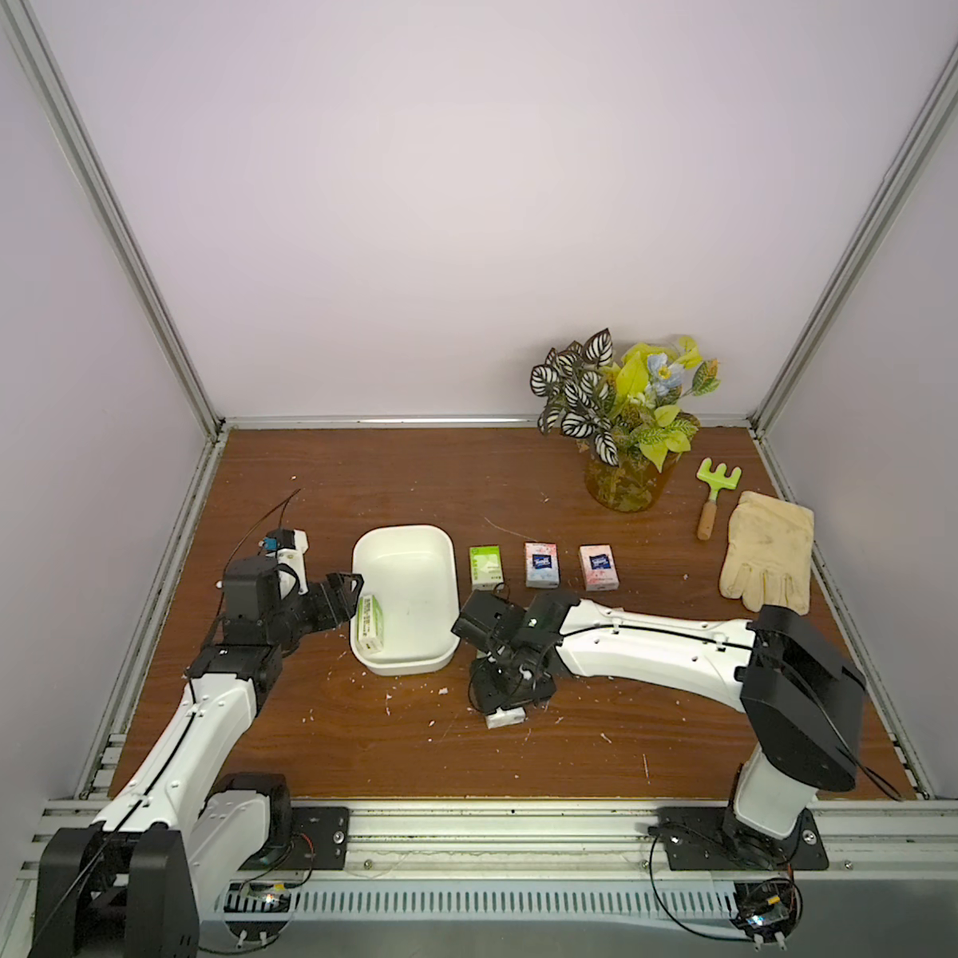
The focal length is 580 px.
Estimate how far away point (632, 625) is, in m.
0.55
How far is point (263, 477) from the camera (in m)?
1.16
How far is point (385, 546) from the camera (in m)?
0.98
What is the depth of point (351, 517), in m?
1.09
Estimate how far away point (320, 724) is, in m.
0.85
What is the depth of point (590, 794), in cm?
78.4
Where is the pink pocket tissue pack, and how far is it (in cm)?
(598, 561), 98.4 cm
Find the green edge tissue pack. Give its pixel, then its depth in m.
(370, 623), 0.891 m
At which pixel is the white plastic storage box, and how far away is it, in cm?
(406, 613), 95.5 cm
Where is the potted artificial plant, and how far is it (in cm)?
(630, 418), 93.0 cm
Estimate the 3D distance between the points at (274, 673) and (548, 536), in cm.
56.6
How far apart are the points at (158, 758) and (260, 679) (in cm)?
13.8
